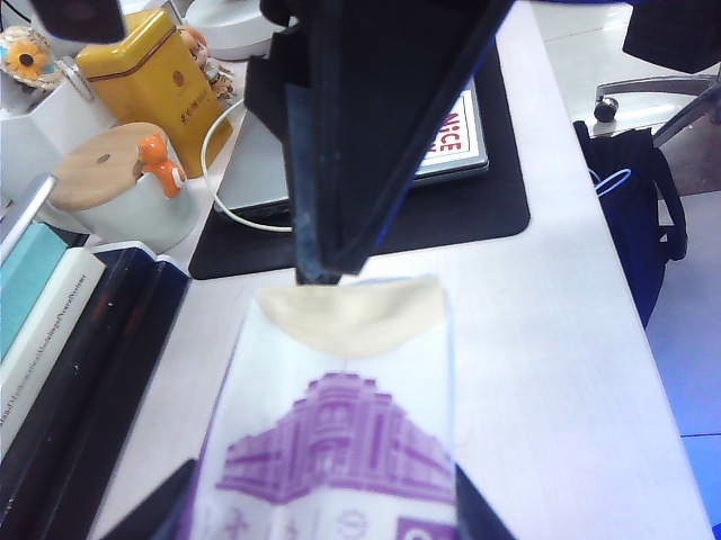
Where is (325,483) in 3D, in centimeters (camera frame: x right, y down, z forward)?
(-0.8, 3.6, 8.6)

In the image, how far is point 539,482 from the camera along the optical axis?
0.246 m

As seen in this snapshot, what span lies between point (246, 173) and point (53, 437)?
24.8 cm

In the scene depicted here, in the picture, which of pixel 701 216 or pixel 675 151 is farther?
pixel 675 151

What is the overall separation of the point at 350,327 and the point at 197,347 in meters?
0.284

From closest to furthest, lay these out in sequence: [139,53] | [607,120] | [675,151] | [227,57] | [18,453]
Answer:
[18,453] < [139,53] < [227,57] < [675,151] < [607,120]

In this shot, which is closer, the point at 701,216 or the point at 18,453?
the point at 18,453

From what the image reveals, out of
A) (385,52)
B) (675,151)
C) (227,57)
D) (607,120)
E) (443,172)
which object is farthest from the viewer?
(607,120)

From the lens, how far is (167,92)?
465 millimetres

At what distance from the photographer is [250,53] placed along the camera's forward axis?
2.136 feet

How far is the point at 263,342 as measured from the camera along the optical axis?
113 millimetres

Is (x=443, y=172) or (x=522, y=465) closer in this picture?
(x=522, y=465)

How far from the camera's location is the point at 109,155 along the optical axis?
41.6 centimetres

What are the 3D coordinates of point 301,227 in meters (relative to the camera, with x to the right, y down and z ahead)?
(-0.016, -0.010, 0.121)

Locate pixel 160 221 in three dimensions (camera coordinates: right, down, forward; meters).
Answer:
(-0.173, -0.042, 0.423)

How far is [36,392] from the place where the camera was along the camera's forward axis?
31.0 cm

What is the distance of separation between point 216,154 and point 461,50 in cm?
45.2

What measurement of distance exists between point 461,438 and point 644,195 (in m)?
0.778

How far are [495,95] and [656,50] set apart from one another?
30.69 inches

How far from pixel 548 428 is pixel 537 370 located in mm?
33

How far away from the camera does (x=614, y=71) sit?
1.750m

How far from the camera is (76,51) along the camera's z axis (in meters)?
0.493

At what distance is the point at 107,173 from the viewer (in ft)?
1.304
